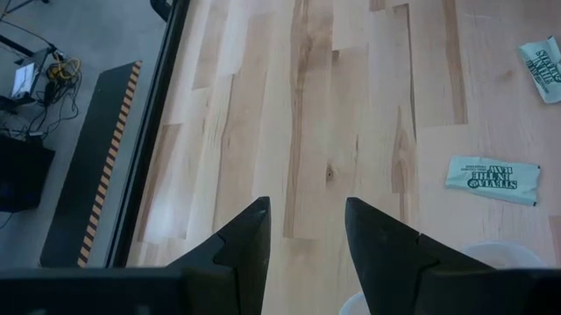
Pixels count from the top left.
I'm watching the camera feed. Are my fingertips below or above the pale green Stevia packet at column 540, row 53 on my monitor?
below
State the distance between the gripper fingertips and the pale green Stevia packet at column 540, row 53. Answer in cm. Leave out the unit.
27.3
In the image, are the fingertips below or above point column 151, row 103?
below
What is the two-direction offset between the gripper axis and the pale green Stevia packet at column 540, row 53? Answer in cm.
right 21.1, up 5.9
